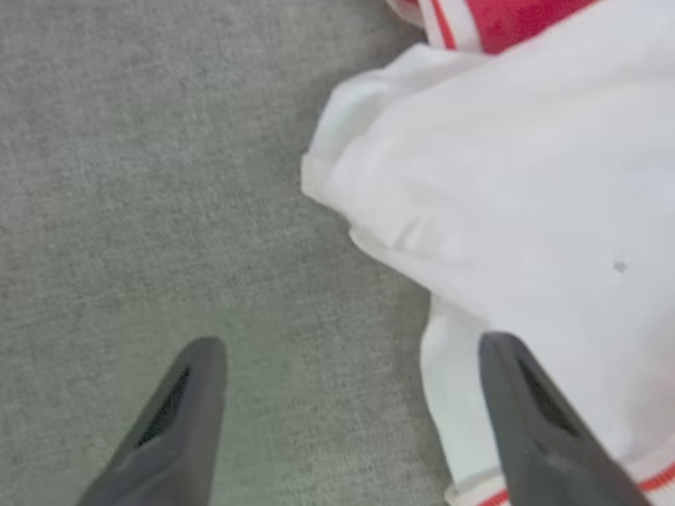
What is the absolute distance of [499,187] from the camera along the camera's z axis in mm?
163

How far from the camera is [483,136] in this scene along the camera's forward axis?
6.32 inches

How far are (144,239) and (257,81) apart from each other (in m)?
0.058

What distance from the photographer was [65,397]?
186mm

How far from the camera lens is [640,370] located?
16.6 cm

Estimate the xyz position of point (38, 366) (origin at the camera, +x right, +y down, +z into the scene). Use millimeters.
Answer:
(-87, 33, 188)

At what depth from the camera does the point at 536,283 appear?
0.166 m

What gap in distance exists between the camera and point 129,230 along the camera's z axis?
190 mm

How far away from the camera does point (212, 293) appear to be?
186 mm

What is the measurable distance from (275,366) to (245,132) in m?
0.069

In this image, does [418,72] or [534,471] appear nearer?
[534,471]

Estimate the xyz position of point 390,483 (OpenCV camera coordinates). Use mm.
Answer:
(15, 65, 178)

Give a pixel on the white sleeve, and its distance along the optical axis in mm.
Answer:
[612, 197], 167 mm

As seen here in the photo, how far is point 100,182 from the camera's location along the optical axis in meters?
0.193

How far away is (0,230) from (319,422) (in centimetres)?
11.1

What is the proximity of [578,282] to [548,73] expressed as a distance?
0.055 metres

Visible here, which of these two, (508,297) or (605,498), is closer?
(605,498)
